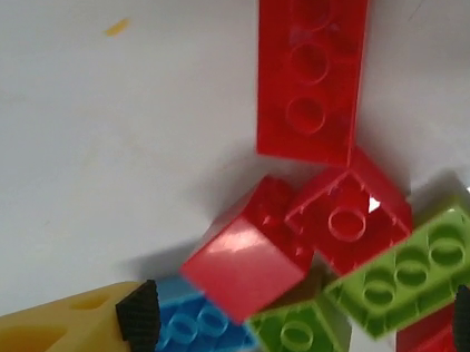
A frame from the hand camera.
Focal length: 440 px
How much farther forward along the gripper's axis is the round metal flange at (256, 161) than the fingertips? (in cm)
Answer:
Round metal flange not visible
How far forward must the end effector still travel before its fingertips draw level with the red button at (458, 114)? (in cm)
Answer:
Not in the image
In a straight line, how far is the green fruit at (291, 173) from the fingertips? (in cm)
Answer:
No green fruit in this image
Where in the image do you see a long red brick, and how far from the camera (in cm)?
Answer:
(315, 54), 13.1 cm
